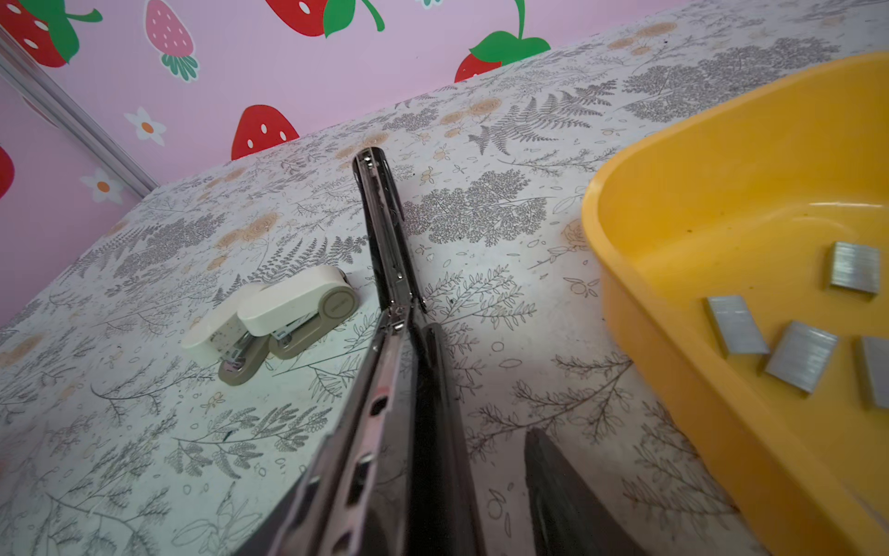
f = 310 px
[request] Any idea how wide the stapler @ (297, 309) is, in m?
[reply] 0.043 metres
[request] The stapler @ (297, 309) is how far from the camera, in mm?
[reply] 195 millimetres
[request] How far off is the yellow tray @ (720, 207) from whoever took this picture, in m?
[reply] 0.157 metres
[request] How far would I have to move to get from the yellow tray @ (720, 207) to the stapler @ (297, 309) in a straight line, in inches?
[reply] 9.4 inches
